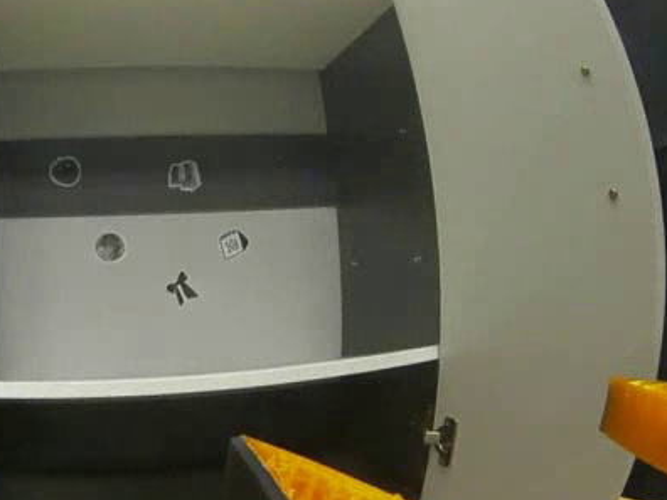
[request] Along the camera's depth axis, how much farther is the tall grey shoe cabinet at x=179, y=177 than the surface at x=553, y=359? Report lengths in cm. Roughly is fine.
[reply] Estimated 30 centimetres.
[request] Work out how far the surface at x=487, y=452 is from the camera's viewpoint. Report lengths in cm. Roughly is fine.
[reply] 42 centimetres, roughly.
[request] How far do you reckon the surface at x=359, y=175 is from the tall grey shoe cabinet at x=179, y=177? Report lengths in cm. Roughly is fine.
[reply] I get 23 centimetres.
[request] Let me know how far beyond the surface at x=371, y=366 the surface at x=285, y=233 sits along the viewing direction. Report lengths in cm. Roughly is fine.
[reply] Something like 28 centimetres.
